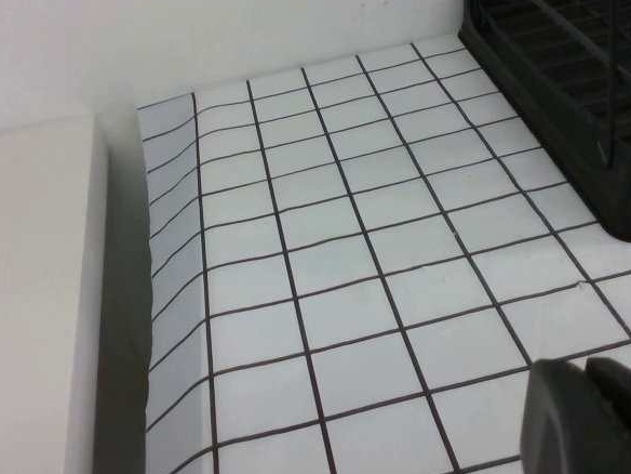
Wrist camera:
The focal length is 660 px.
- Which has more distance from the camera: the white block at 32,300 or the spot at pixel 134,227?
- the spot at pixel 134,227
- Compute the depth of the rack at 583,71 in camera coordinates.
- About 18 inches.
- Distance of the spot at pixel 541,451 from the lens?
- It's about 4 inches away.
- Between the spot at pixel 232,137 and the spot at pixel 224,325, what's closest to the camera?
- The spot at pixel 224,325 is nearer.
- Along the viewing direction, how far away is the spot at pixel 379,135?
- I'd say 19 inches.
- Tell me how far it is between the white block at 32,300 and the rack at 583,71.
- Roughly 15 inches in a straight line.
